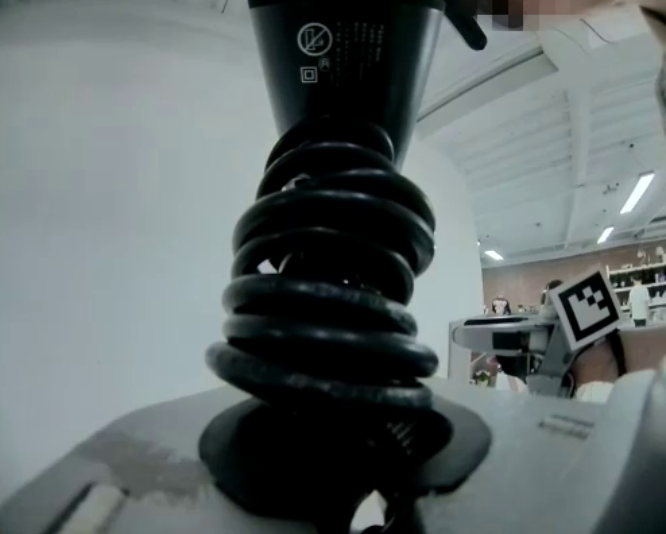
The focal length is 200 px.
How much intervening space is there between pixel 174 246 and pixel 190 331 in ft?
0.736

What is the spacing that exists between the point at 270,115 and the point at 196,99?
27.8cm

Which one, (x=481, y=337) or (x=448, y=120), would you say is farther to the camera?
(x=448, y=120)

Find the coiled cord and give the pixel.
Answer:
(329, 317)

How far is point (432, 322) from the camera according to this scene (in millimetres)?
1120

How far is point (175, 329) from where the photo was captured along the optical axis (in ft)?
1.403

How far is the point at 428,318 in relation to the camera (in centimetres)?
109.6

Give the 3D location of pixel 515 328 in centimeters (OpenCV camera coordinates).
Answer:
(18.4, 6.3, 16.2)

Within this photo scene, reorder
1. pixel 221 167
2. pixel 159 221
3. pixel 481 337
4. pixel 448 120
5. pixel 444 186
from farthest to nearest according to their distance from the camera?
pixel 444 186 → pixel 448 120 → pixel 221 167 → pixel 159 221 → pixel 481 337

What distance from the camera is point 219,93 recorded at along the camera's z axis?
1.756 ft

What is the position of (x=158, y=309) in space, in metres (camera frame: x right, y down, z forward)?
(-0.432, 0.109, 0.409)

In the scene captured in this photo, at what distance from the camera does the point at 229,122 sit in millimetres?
558

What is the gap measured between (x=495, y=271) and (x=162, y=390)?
5.906m

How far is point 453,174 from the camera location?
67.69 inches

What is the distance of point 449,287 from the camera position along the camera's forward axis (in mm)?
1310

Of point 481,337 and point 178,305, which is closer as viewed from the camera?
point 481,337

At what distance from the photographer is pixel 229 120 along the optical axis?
55.9 cm

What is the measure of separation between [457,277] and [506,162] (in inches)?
55.48
